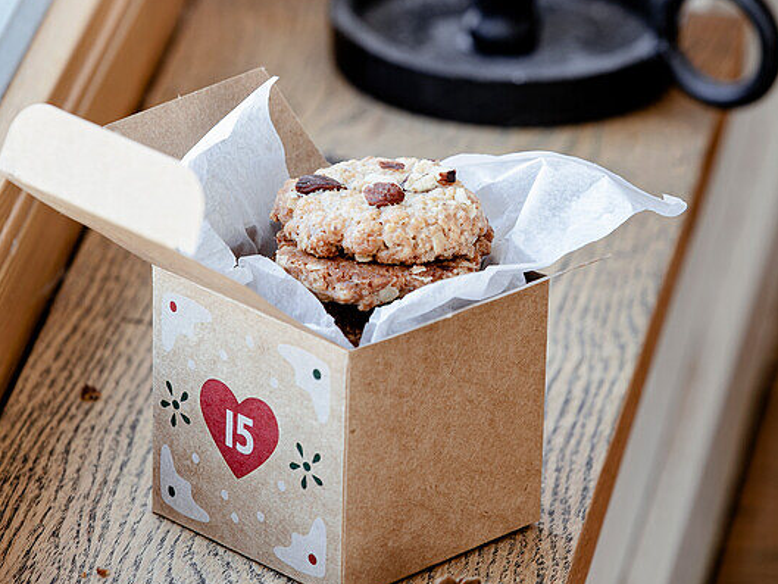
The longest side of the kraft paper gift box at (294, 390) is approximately 5.8 in.
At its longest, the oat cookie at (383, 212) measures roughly 2.0 in.
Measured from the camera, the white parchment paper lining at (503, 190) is 26.5 in away.
